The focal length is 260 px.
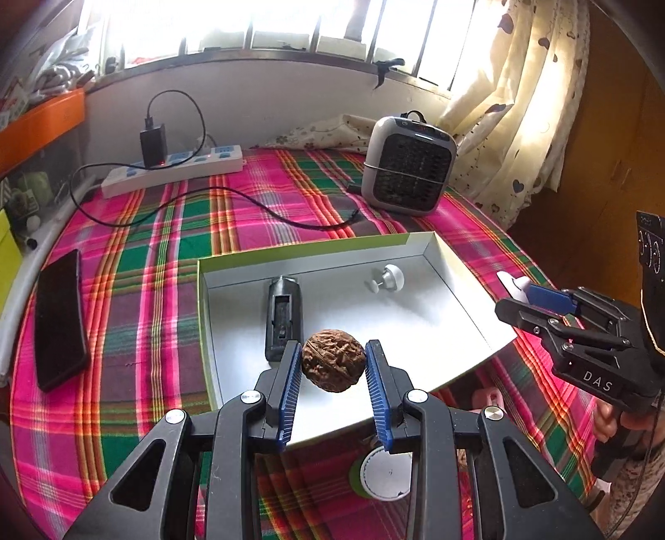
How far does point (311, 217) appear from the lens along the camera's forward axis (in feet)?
1.000

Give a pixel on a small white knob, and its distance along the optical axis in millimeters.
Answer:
[391,279], 228 millimeters

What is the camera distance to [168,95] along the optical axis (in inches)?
12.91

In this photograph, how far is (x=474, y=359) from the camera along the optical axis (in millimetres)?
201

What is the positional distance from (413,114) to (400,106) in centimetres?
30.4

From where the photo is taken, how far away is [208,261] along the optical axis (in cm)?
18.6

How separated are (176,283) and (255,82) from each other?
448 mm

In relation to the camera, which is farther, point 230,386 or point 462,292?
point 462,292

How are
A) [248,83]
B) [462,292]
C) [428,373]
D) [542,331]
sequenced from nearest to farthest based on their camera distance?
[542,331]
[428,373]
[462,292]
[248,83]

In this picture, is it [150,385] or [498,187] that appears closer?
[150,385]

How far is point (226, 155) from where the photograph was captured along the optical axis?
0.349 metres

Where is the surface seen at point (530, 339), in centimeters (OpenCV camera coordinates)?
(23.5, 6.7, 23.2)

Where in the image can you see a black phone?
(60, 318)

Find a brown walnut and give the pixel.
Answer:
[333,359]

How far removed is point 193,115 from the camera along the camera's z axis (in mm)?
383

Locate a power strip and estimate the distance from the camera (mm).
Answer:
(176, 172), 320 mm

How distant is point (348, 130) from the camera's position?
47.1cm

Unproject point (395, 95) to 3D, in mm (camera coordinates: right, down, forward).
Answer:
(156, -464, 499)

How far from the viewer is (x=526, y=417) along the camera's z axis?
164mm

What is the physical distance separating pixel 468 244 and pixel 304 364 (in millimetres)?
324

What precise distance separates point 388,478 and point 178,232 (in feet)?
0.973
